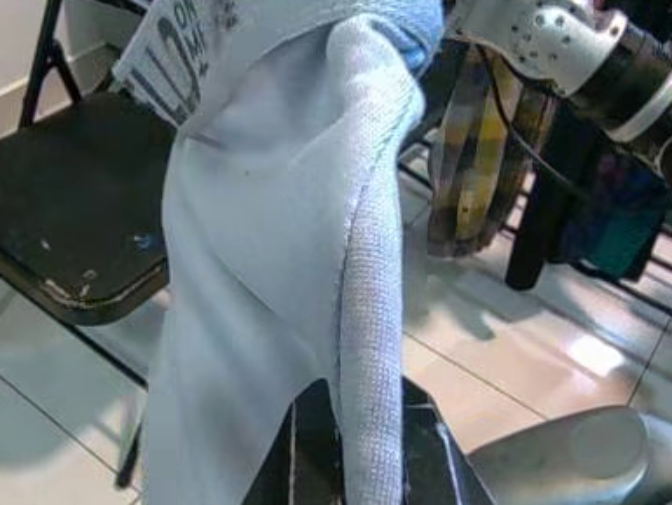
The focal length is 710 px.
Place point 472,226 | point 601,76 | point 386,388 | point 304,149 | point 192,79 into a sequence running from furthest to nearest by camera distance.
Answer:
1. point 472,226
2. point 601,76
3. point 192,79
4. point 304,149
5. point 386,388

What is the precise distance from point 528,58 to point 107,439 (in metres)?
0.917

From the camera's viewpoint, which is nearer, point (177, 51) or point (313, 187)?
point (313, 187)

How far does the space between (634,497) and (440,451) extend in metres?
0.511

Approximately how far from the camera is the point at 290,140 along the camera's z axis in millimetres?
124

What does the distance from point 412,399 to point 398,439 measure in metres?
0.010

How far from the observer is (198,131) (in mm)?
156

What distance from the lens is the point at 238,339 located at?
131mm

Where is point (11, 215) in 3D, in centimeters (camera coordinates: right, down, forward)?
(-43.5, -4.9, 92.5)

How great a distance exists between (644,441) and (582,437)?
0.161 feet

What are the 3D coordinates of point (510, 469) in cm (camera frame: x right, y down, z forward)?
(14.6, 18.2, 58.5)

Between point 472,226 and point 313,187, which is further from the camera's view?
point 472,226

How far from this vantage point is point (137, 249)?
93.5 cm

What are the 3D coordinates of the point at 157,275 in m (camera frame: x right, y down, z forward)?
(-0.235, 0.031, 0.918)

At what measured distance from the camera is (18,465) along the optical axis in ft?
3.421

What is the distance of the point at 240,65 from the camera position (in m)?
0.139

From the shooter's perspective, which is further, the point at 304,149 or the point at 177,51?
the point at 177,51

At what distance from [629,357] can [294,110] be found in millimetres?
1493

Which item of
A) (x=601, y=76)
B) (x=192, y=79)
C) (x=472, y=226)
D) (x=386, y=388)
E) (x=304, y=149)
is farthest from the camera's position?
(x=472, y=226)

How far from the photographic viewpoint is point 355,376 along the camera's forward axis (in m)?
0.076

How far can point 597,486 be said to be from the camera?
1.738 ft

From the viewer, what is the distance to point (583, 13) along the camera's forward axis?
0.439 m
